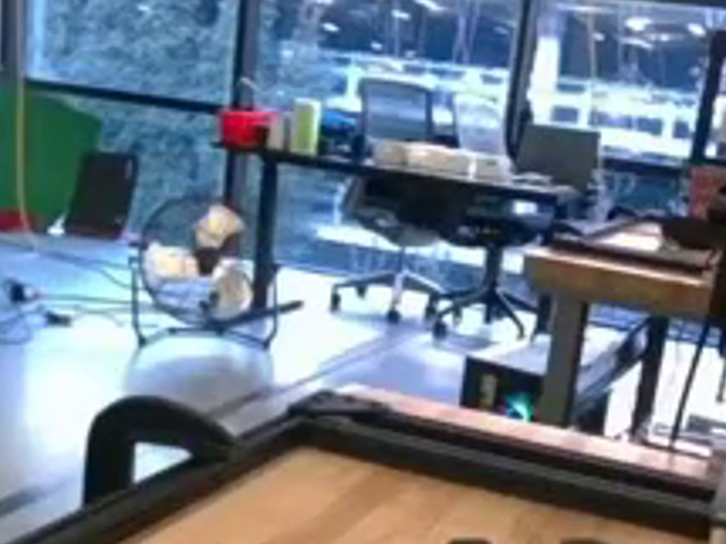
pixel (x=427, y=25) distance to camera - 4.78 m
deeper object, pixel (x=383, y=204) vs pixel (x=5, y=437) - pixel (x=383, y=204)
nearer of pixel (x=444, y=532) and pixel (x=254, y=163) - pixel (x=444, y=532)
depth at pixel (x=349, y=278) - 5.09 m
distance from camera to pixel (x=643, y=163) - 4.45 m
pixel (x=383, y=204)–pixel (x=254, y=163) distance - 0.73 m
